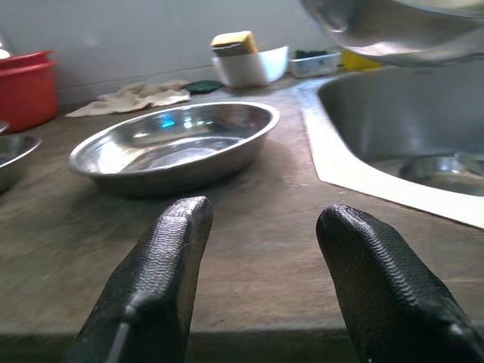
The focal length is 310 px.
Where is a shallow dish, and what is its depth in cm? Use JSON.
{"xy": [174, 143], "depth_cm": 30.4}
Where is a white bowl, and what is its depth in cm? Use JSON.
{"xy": [246, 56], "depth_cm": 49.2}
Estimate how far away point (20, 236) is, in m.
0.197
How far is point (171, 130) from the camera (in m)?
0.308
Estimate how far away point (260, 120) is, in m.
0.270
